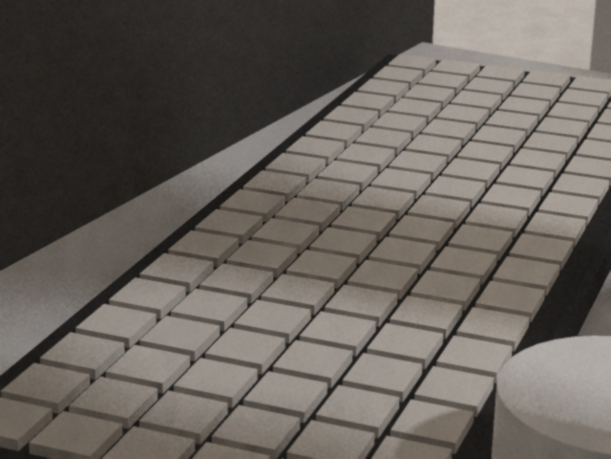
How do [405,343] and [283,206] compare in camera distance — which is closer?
[405,343]

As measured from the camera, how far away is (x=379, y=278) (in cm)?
45.2

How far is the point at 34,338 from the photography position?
0.451 metres

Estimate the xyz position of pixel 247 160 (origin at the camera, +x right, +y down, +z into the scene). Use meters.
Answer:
(-0.022, -0.026, 0.590)

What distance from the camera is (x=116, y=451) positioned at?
361 mm

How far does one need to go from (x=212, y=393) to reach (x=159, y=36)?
0.193 meters

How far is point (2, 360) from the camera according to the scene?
1.439 feet

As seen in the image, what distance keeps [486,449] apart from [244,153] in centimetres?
24.9

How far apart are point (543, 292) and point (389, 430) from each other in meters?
0.088

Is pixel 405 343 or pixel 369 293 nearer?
pixel 405 343

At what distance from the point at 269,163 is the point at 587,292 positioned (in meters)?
0.136

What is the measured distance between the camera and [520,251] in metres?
0.472

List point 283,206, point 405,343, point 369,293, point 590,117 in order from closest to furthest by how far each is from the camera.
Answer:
point 405,343 < point 369,293 < point 283,206 < point 590,117

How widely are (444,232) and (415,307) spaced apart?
55 mm

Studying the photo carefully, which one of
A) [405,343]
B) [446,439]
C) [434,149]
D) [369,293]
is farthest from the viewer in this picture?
[434,149]

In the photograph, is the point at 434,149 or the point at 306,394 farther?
the point at 434,149

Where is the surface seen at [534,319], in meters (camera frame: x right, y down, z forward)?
(0.064, 0.025, 0.436)

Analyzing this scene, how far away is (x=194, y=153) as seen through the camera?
582 mm

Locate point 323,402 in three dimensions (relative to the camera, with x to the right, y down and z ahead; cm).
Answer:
(0.4, 4.3, 39.1)

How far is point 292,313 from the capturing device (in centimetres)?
43.0

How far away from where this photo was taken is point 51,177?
0.507 metres

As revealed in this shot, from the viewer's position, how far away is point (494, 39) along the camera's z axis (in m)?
3.323

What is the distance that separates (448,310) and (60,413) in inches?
4.54
